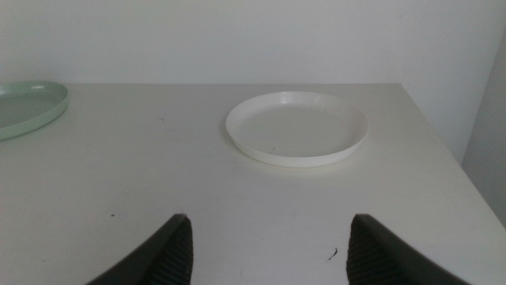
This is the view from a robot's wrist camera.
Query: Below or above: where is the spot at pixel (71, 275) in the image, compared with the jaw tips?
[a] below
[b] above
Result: a
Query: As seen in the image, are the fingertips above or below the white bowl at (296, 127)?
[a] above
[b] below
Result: b
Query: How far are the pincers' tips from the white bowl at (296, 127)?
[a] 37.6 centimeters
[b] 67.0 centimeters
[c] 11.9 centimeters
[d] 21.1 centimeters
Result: a
